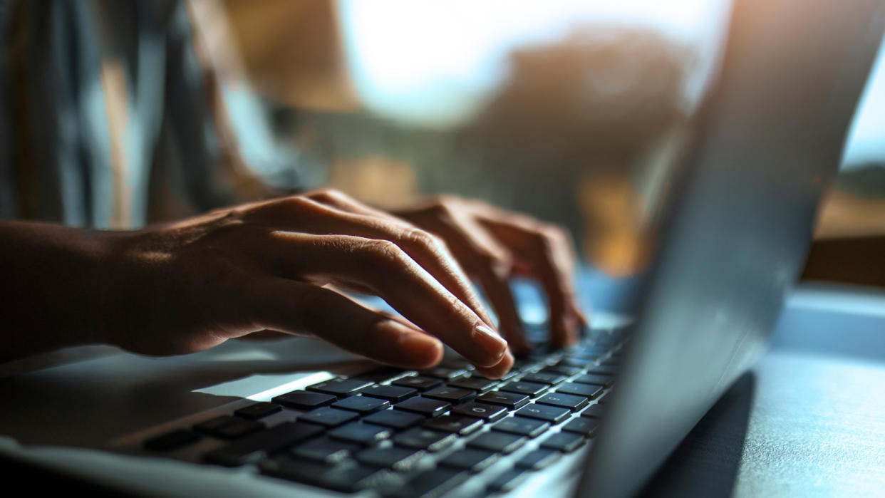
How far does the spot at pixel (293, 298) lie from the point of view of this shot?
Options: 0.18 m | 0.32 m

0.32 m

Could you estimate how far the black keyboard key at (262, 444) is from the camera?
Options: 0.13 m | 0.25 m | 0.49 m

0.25 m

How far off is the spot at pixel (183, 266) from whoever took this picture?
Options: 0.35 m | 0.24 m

0.35 m

